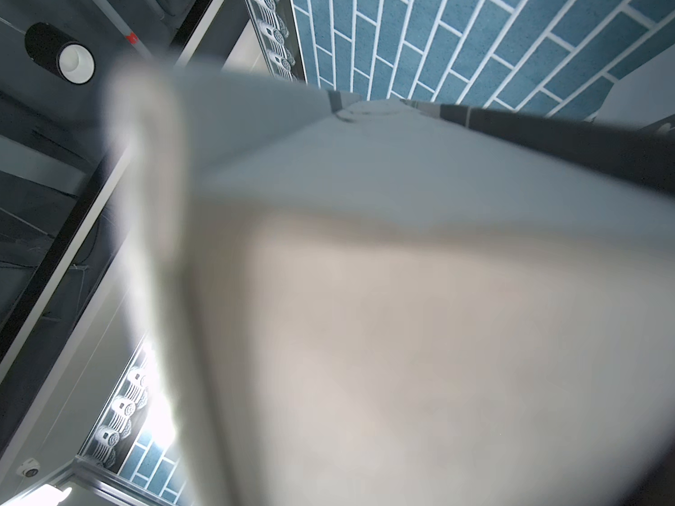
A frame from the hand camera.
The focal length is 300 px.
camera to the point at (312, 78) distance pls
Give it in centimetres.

71.2 cm.

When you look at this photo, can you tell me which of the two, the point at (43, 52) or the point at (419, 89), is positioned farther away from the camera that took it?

The point at (43, 52).

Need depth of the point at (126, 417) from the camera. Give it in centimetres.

80.7 cm.

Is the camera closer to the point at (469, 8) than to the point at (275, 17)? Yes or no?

Yes.

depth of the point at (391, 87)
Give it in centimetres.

58.9 cm.

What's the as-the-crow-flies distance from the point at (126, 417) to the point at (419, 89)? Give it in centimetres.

98.2 cm.

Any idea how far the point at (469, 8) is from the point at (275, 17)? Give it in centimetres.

37.8 cm.

